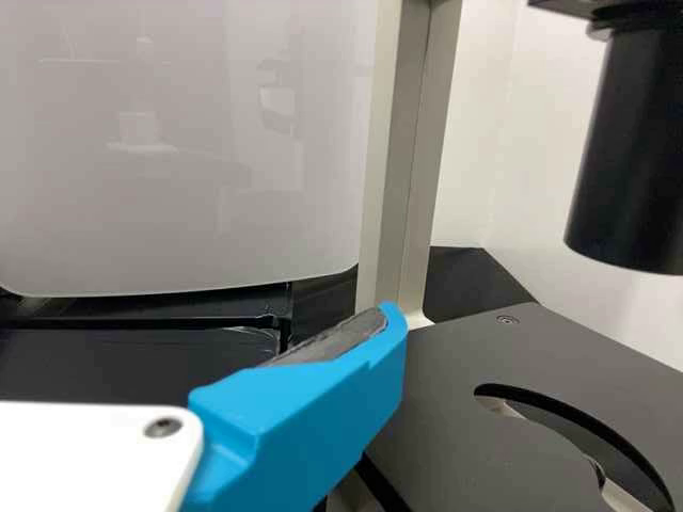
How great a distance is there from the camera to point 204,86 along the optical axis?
29.7 cm

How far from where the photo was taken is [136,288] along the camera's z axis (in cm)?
35.7

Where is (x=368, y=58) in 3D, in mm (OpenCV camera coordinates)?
(18, -129, 316)

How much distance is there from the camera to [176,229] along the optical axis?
34.1cm

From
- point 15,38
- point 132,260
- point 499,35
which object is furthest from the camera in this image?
point 499,35

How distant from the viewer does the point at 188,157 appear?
31.5 cm

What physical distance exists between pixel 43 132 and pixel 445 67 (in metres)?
0.245

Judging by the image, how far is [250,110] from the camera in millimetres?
308

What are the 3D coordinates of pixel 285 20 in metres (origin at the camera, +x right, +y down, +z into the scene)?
(-0.034, -0.142, 0.293)

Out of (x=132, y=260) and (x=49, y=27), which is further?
(x=132, y=260)

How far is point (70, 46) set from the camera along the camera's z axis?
0.918ft

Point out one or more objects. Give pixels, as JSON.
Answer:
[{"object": "dark stage", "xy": [470, 353]}]

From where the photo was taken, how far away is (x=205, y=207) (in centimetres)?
33.6

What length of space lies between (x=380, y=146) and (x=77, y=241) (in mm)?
220

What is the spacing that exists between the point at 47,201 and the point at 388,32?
241 mm

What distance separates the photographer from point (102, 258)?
34.2 centimetres

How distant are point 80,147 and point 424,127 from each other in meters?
0.213

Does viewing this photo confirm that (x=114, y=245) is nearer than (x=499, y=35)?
Yes
